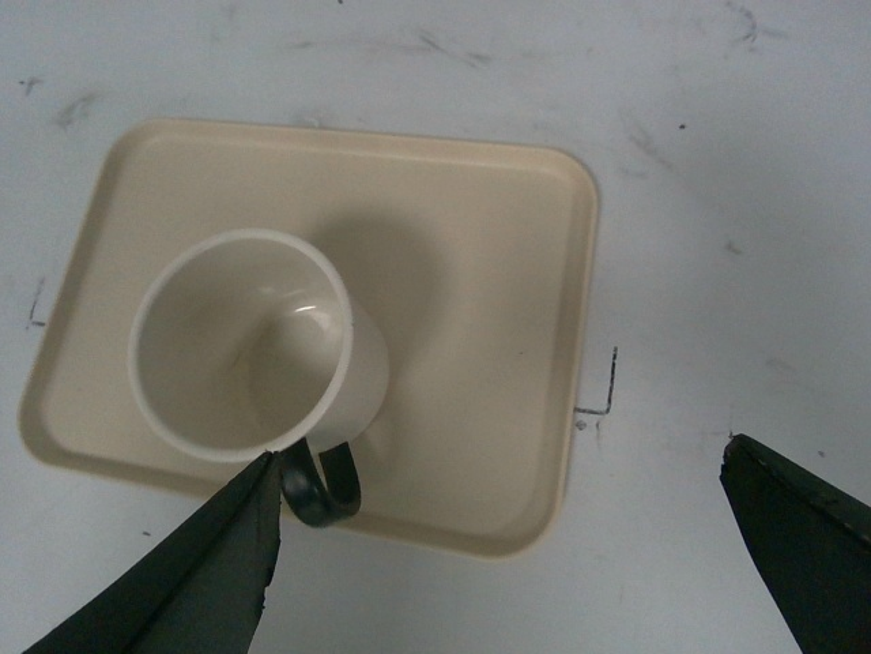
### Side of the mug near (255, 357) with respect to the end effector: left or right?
left

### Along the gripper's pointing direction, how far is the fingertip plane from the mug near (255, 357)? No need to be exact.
0.18 m

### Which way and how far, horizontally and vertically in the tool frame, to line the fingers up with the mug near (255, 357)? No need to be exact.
left by 0.11 m, then down by 0.09 m

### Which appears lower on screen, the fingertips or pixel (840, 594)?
pixel (840, 594)

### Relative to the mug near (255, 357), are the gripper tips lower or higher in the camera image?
lower

